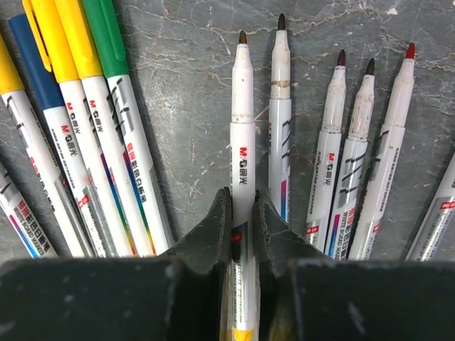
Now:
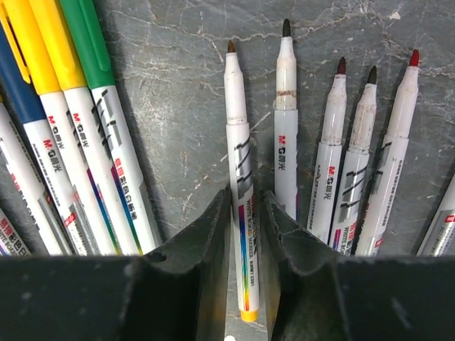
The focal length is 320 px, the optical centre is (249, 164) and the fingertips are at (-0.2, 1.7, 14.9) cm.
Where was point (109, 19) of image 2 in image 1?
[125, 13]
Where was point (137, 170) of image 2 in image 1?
[147, 155]
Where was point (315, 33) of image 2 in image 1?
[317, 28]
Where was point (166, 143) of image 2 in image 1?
[175, 130]
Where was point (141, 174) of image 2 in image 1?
[151, 160]
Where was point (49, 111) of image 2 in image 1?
[67, 98]
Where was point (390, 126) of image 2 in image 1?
[388, 115]
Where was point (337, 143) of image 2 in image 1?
[337, 131]
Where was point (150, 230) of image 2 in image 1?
[159, 213]
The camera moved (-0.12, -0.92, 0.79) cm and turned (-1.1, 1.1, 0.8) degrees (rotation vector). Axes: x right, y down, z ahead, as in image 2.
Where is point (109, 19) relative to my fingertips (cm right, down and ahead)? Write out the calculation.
Same point in image 1: (125, 13)
Lens distortion: small
With the camera's turn undone = (125, 13) rotated by (1.1, -1.1, -0.8) degrees = (114, 6)
Shift in y = 6 - 19 = -13 px
Pixels from centre = 6 - 164 = -158 px
Depth = (focal length · move down - pixels from centre · move ahead) / shift = (320 · (-0.92) - (-158) · 0.79) / (-13) = (-294.4 - (-124.82)) / (-13) = -169.58 / (-13) = 13.0 cm
Right of the camera ≈ -5.8 cm
Down from the camera ≈ -6.0 cm
Offset = (right, down, depth) - fingertips = (-5.8, -6.0, 13.0) - (-0.2, 1.7, 14.9) = (-5.6, -7.7, -1.9) cm
If I closed now, would that point be between the fingertips? no
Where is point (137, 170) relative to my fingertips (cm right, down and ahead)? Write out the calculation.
Same point in image 1: (147, 155)
Lens distortion: small
With the camera's turn undone = (147, 155) rotated by (1.1, -1.1, -0.8) degrees = (140, 150)
Shift in y = 150 - 170 = -20 px
Pixels from centre = 150 - 164 = -14 px
Depth = (focal length · move down - pixels from centre · move ahead) / shift = (320 · (-0.92) - (-14) · 0.79) / (-20) = (-294.4 - (-11.06)) / (-20) = -283.34 / (-20) = 14.2 cm
Right of the camera = (x - centre x) · depth / focal length = (137 - 249) · 14.2 / 320 = -5.0 cm
Down from the camera = (y - centre y) · depth / focal length = (170 - 164) · 14.2 / 320 = 0.3 cm
Offset = (right, down, depth) - fingertips = (-5.0, 0.3, 14.2) - (-0.2, 1.7, 14.9) = (-4.8, -1.4, -0.7) cm
If I closed now, would that point be between the fingertips? maybe
